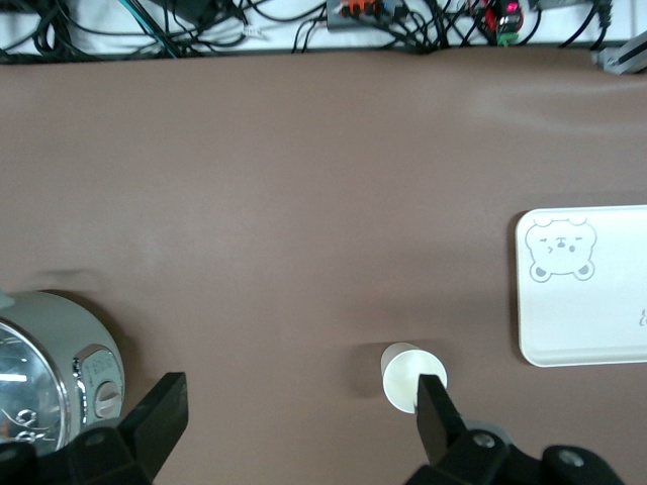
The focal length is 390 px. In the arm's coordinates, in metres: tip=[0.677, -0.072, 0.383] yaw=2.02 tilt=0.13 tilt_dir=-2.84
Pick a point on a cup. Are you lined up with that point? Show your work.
Cup: at (405, 361)
Going straight down, the gripper lands at: (315, 301)
Offset right in the image ≈ 0.109 m
Offset up in the image ≈ -0.067 m
Image right, in the arm's axes = (cos(yaw), sin(yaw)) = (cos(2.02), sin(2.02)) = (-0.434, 0.901)
Image up, in the arm's axes = (-sin(yaw), cos(yaw)) = (-0.901, -0.434)
Move = offset right · image right + offset up · image up = 0.109 · (-0.434, 0.901) + (-0.067) · (-0.901, -0.434) = (0.013, 0.127) m
New position = tip + move = (0.677, -0.072) + (0.013, 0.127) = (0.690, 0.055) m
Length of the move = √(0.013² + 0.127²) = 0.128 m
Lined up (within 0.02 m)? 0.128 ≥ 0.02, so no
